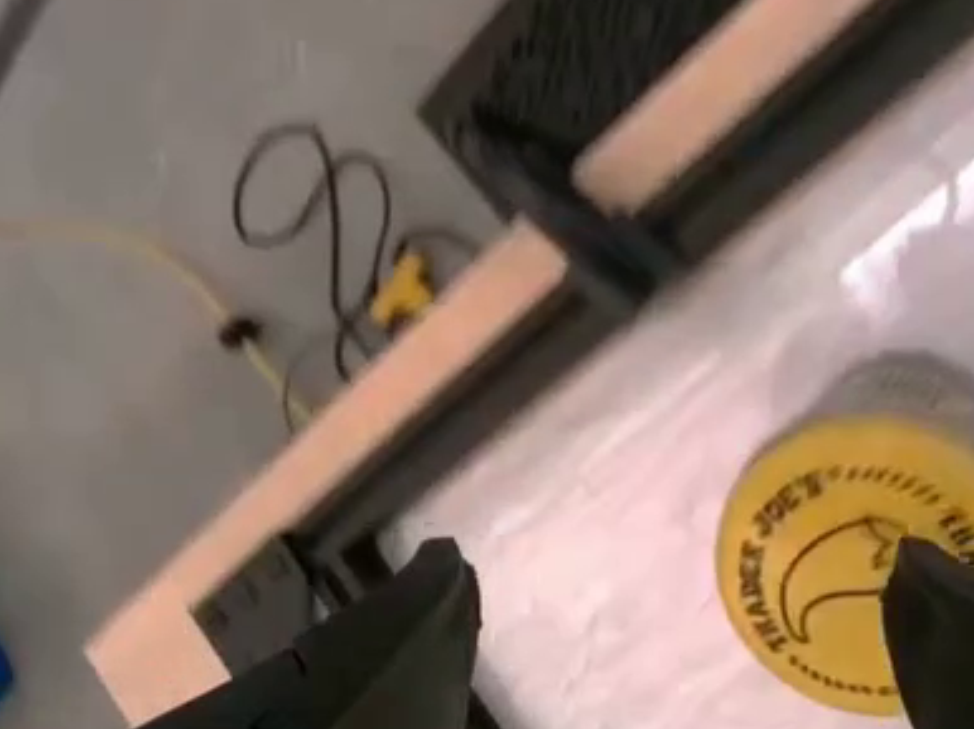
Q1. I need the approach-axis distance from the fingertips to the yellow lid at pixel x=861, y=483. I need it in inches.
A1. 0.6 inches from the fingertips.

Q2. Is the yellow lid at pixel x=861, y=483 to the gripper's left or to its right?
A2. The yellow lid at pixel x=861, y=483? right.

